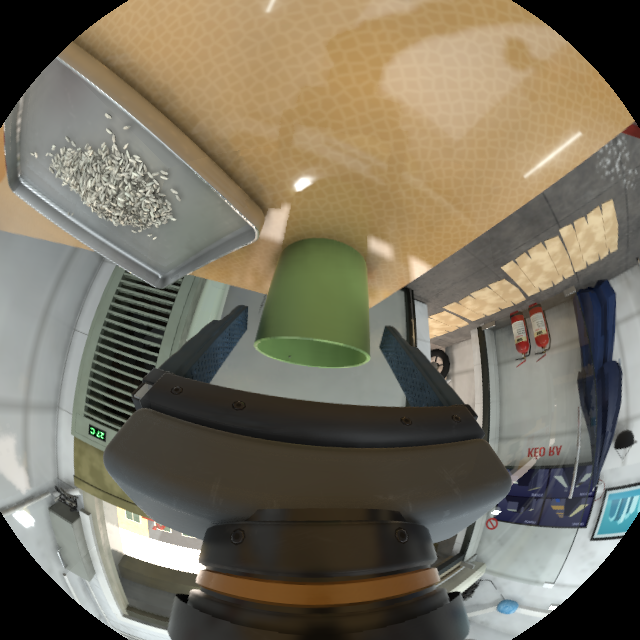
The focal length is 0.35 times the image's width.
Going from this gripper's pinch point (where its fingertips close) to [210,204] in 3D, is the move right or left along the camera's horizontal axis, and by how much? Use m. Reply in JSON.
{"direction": "left", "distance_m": 0.092}

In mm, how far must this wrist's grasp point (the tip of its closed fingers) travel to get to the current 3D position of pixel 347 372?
1005

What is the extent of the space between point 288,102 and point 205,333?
0.154 meters

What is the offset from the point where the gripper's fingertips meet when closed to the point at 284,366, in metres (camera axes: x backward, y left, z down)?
(-0.837, 0.165, 0.214)

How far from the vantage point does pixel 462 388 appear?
226.7 cm

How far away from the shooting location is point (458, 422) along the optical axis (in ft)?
0.231

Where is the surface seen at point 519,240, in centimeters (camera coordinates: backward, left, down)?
(-86.9, -114.2, -45.5)

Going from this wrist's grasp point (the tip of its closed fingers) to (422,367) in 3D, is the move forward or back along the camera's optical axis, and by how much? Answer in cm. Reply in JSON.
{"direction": "back", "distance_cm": 7.4}

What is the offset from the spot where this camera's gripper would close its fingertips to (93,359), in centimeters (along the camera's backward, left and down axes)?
(-25.5, 74.4, 12.3)

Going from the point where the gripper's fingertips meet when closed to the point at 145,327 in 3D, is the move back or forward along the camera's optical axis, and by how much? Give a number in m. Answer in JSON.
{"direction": "forward", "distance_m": 0.458}

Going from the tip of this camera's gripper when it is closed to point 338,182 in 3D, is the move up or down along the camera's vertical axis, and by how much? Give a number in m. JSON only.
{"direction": "up", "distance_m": 0.108}

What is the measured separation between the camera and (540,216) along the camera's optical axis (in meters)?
0.669

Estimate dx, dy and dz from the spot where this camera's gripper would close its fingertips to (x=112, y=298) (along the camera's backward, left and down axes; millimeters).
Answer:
(-337, 721, -82)

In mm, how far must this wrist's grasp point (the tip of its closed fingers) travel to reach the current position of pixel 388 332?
67

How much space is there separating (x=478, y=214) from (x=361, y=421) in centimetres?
18.4

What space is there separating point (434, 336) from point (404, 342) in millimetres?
2536

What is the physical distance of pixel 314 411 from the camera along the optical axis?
7.2cm

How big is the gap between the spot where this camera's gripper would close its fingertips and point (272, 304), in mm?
47

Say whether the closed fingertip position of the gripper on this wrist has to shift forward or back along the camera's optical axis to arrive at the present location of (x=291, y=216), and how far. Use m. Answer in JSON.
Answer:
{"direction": "back", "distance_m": 0.028}

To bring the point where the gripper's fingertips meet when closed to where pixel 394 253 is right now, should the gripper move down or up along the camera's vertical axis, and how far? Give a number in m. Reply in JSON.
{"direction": "up", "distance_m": 0.073}
